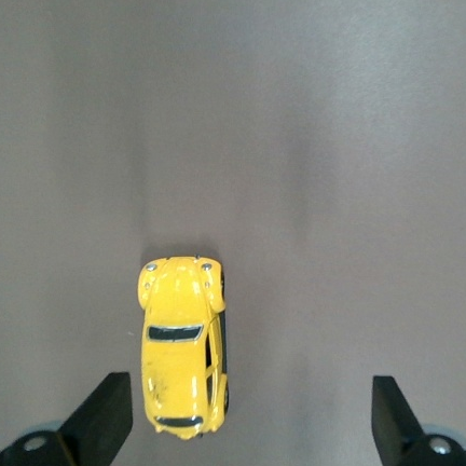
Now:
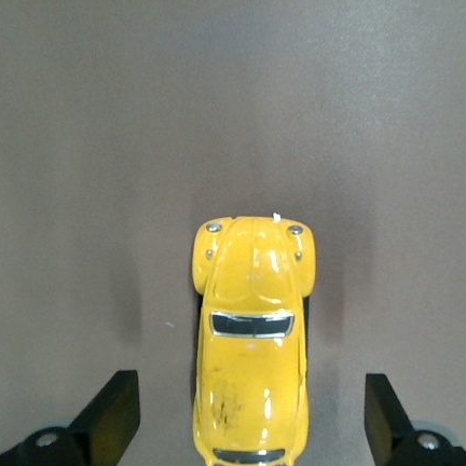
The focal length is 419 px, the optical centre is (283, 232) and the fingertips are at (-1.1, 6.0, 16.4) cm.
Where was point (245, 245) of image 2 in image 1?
[170, 279]
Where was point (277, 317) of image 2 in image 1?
[191, 327]
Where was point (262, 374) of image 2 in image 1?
[179, 365]
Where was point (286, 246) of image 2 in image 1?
[199, 278]
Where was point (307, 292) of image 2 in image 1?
[220, 308]
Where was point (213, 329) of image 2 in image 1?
[148, 337]
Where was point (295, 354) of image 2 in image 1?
[202, 351]
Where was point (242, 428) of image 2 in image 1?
[168, 402]
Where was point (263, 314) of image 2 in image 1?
[182, 325]
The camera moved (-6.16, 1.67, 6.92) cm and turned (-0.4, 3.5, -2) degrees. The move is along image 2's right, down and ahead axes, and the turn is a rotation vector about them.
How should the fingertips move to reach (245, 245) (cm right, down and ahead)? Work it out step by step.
In image 1: (170, 279)
Lens distortion: small
With the camera's turn undone = (170, 279) rotated by (0.4, -3.5, 2) degrees = (141, 272)
Disparity in x = 141 - 245 = -104 px
Pixels from centre = 141 - 283 = -142 px
Depth = (focal length * move right - pixels from centre * move ahead) / disparity = (419 * (-6.16) - (-142) * 6.92) / (-104) = (-2581.04 - (-982.64)) / (-104) = -1598.4 / (-104) = 15.4 cm
Right of the camera = (x - centre x) * depth / focal length = (245 - 283) * 15.4 / 419 = -1.4 cm
Down from the camera = (y - centre y) * depth / focal length = (245 - 232) * 15.4 / 419 = 0.5 cm
Offset = (right, down, depth) - fingertips = (-1.4, 0.5, 15.4) - (-1.1, 6.0, 16.4) = (-0.3, -5.5, -1.0) cm
If I closed now, would that point be between the fingertips? no
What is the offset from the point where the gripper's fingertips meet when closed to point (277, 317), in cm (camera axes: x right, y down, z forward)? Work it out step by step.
In image 1: (191, 327)
Lens distortion: small
With the camera's turn undone = (191, 327) rotated by (0.4, -3.5, 2) degrees = (161, 322)
Disparity in x = 161 - 277 = -116 px
Pixels from centre = 161 - 283 = -122 px
Depth = (focal length * move right - pixels from centre * move ahead) / disparity = (419 * (-6.16) - (-122) * 6.92) / (-116) = (-2581.04 - (-844.24)) / (-116) = -1736.8 / (-116) = 15.0 cm
Right of the camera = (x - centre x) * depth / focal length = (277 - 283) * 15.0 / 419 = -0.2 cm
Down from the camera = (y - centre y) * depth / focal length = (317 - 232) * 15.0 / 419 = 3.0 cm
Offset = (right, down, depth) - fingertips = (-0.2, 3.0, 15.0) - (-1.1, 6.0, 16.4) = (0.9, -3.0, -1.4) cm
If I closed now, would that point be between the fingertips? no
